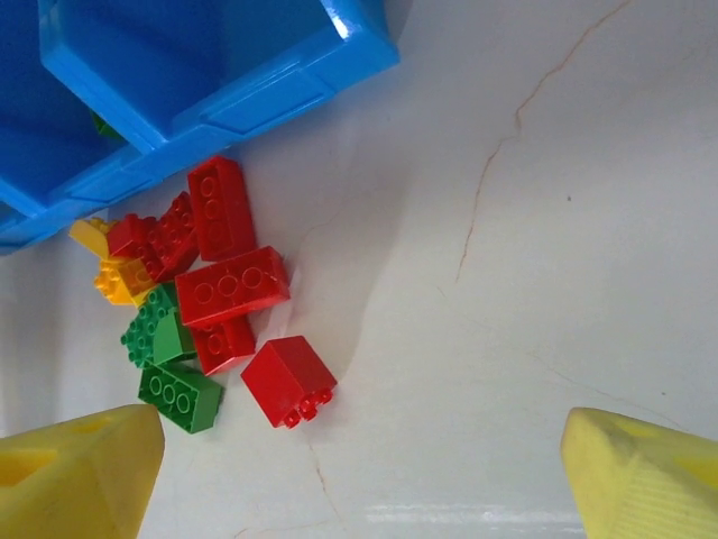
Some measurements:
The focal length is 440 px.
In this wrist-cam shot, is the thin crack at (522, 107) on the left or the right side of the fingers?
right
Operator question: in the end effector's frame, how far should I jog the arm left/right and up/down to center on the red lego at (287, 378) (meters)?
left: 0.040 m / down: 0.090 m
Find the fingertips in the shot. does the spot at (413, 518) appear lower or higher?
lower
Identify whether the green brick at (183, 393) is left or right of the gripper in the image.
left
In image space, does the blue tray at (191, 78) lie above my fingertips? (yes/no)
yes
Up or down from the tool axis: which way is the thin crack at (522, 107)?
up
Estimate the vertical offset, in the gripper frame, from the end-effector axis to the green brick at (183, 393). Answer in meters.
down: 0.138 m
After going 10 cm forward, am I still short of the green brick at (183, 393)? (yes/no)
yes
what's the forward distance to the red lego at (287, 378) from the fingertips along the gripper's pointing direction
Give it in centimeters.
12.0 cm
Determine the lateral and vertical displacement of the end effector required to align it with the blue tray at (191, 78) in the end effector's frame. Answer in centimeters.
left: 11.2 cm / up: 5.5 cm
